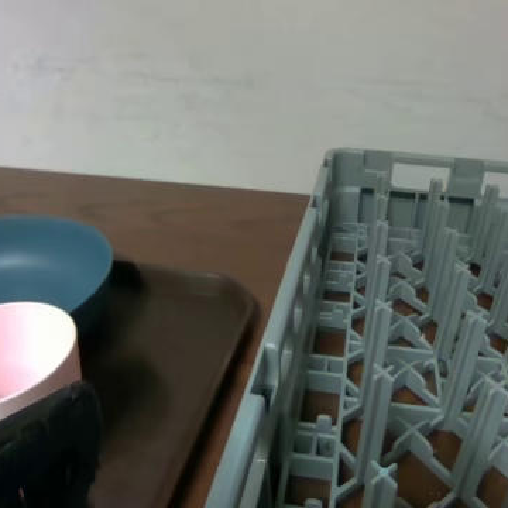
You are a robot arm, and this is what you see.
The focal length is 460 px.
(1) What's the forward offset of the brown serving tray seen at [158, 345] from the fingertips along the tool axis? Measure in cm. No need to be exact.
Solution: ~22 centimeters
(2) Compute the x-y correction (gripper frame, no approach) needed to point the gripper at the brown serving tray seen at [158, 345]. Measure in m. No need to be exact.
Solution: left: 0.12 meters, down: 0.14 meters
